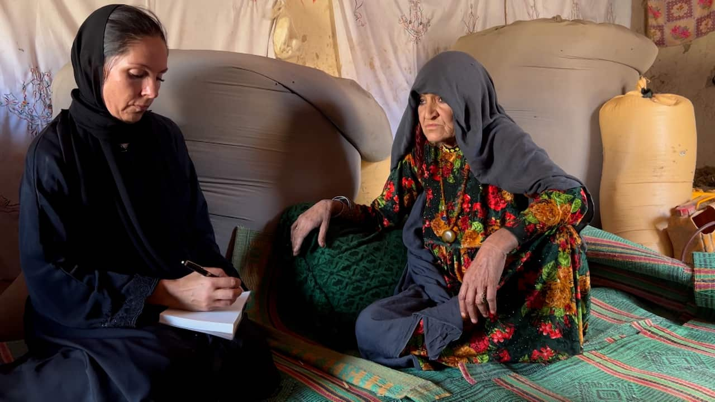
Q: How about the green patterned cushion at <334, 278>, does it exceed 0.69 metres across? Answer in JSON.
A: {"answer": false}
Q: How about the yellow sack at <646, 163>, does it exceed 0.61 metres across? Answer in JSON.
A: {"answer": false}
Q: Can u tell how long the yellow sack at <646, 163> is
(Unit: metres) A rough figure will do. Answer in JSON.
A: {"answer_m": 0.6}
